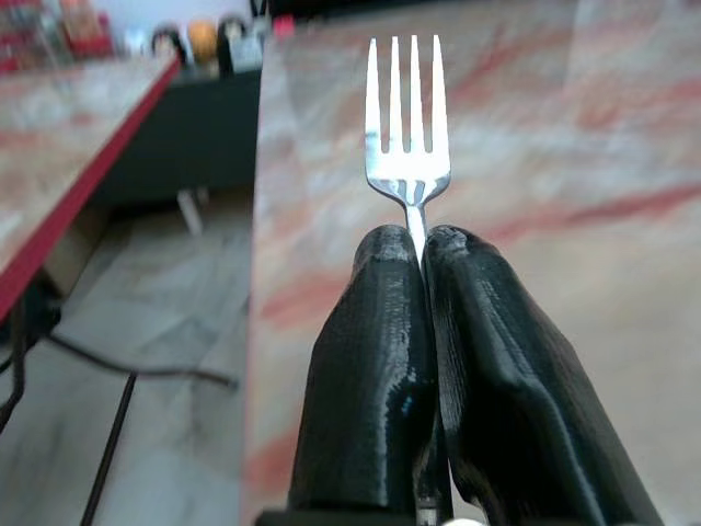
How far off is the spot at (x=288, y=336) from whoever took this picture? 0.194 m, roughly.
How far away does the spot at (x=618, y=454) sit from the point where this was shot? That's 0.058 m.
Tell me how far into the scene the spot at (x=585, y=267) sits, measured from the camera. About 0.202 m.
